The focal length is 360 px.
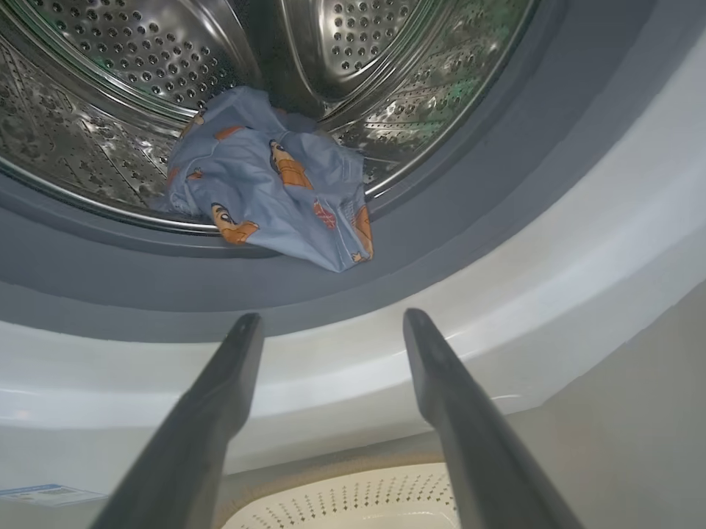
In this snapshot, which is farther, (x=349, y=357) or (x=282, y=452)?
(x=282, y=452)

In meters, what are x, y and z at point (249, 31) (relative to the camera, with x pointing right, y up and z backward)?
(-0.113, 0.257, -0.401)

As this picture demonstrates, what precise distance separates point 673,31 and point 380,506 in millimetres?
463

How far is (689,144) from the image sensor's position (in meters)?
0.165

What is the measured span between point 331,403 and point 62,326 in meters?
0.181

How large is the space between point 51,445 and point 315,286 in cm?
21.5

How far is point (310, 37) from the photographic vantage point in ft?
1.376

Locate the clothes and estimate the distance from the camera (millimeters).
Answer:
(269, 184), 243 millimeters

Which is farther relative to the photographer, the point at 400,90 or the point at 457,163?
the point at 400,90

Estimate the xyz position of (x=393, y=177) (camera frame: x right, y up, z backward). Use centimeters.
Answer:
(2.7, 5.6, -23.9)

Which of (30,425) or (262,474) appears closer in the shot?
(30,425)

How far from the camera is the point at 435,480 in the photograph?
0.364 m

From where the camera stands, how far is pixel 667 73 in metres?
0.134

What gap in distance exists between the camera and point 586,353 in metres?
0.316

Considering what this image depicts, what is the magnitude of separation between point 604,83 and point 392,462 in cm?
31.6

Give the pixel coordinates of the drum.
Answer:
(93, 110)

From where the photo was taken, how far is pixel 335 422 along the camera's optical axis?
313mm

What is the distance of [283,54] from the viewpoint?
0.424 m

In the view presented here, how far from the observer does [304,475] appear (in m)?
0.309
